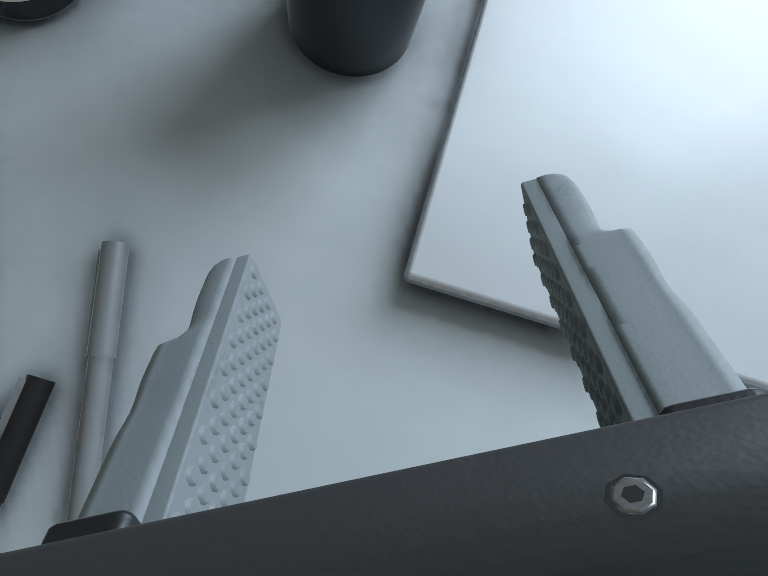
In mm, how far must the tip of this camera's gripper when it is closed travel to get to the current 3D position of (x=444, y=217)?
139

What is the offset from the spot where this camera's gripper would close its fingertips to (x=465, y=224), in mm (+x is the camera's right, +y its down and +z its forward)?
(33, -20, 136)

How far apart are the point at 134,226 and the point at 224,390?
0.192 m

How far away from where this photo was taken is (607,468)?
0.197 feet

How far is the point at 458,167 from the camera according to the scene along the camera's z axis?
0.964 ft

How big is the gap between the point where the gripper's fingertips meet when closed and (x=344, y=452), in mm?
146

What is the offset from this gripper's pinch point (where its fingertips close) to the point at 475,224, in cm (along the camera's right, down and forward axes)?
(3.7, -2.0, 13.6)

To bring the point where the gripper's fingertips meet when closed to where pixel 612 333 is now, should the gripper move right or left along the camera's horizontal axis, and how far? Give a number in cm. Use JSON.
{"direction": "right", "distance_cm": 3.0}

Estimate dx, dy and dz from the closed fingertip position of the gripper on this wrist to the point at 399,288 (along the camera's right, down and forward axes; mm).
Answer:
(5, 8, 143)

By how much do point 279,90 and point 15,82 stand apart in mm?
114

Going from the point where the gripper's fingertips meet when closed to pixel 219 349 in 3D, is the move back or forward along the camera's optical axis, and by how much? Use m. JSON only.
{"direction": "back", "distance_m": 0.031}

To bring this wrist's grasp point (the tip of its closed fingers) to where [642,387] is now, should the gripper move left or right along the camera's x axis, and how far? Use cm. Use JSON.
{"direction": "right", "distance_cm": 3.0}

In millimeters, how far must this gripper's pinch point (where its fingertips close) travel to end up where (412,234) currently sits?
150

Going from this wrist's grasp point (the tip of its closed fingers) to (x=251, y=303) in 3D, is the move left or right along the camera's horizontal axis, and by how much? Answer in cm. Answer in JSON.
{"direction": "left", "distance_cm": 3.0}

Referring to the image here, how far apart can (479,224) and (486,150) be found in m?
0.035

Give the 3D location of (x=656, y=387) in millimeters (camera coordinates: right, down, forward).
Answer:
(34, 12, 83)

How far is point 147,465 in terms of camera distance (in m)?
0.098

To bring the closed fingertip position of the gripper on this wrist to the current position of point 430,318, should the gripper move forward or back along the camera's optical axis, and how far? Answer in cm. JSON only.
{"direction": "forward", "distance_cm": 14.1}

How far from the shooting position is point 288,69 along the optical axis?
31.2 centimetres

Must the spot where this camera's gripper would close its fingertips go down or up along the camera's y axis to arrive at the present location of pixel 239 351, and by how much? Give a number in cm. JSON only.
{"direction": "down", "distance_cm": 1.9}
